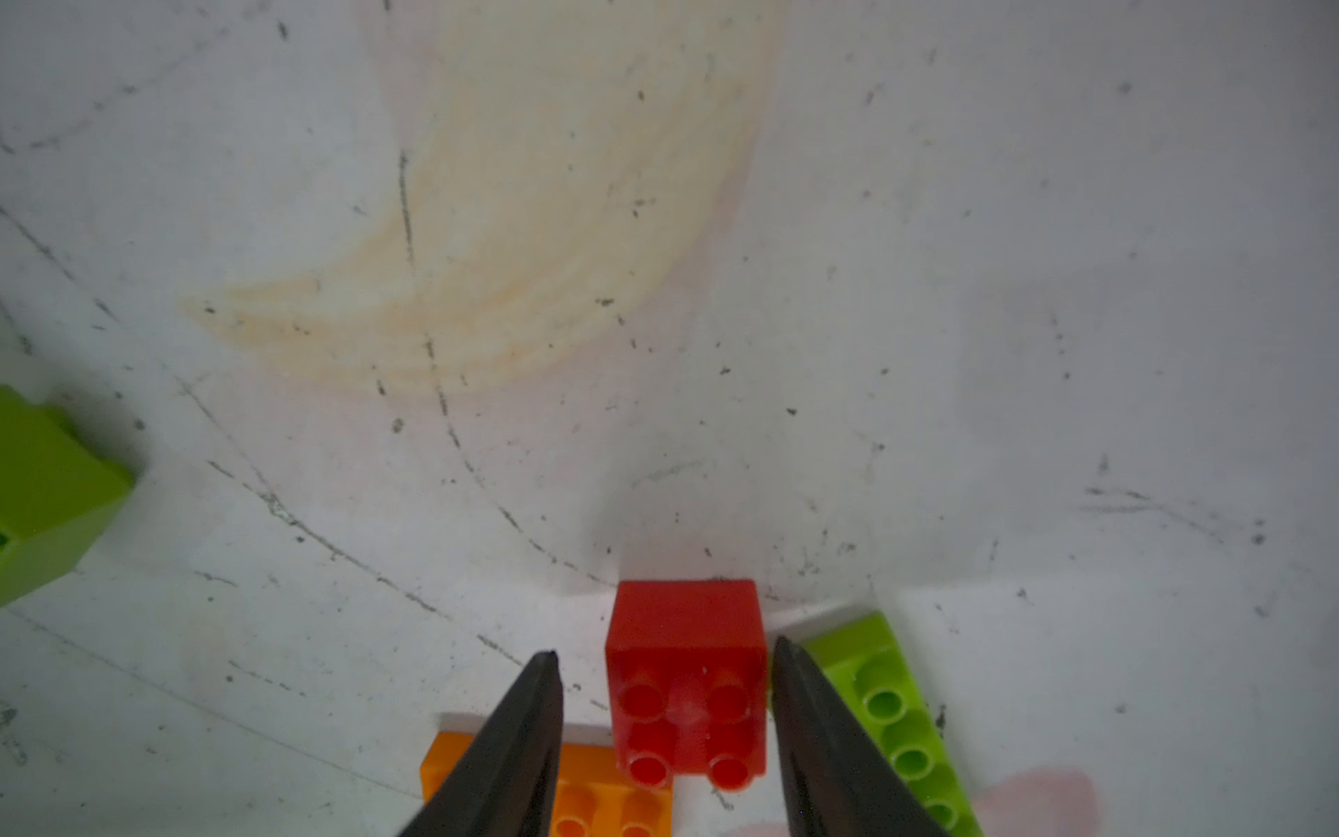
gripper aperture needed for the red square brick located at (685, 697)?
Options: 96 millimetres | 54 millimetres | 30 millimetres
30 millimetres
